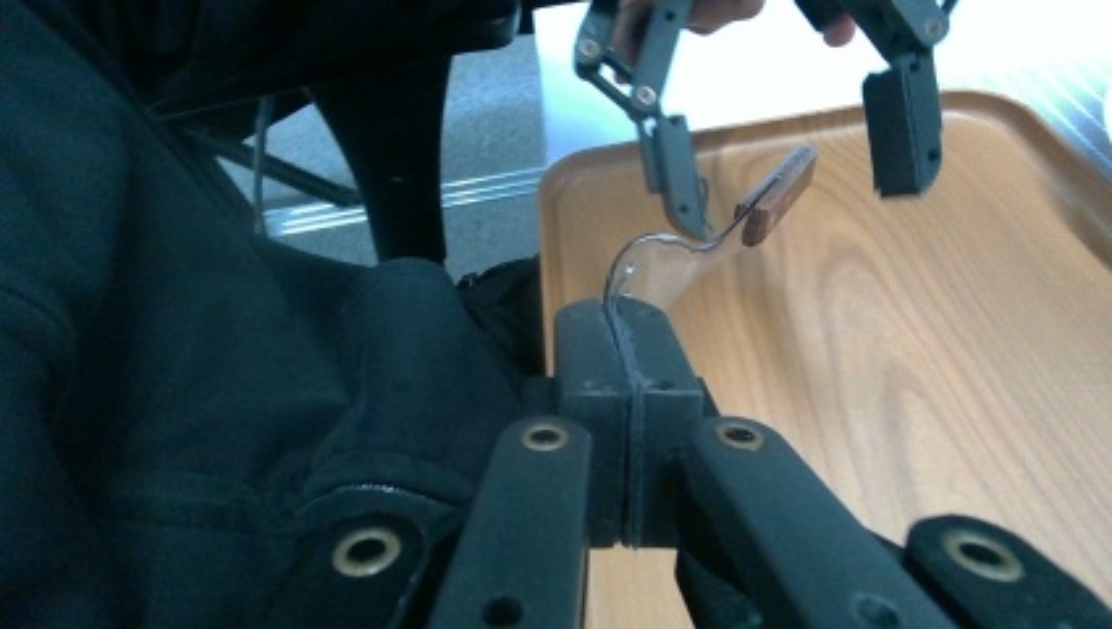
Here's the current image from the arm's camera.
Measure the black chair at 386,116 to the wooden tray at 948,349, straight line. The vector from the black chair at 386,116 to the wooden tray at 948,349 has a length of 380 mm.
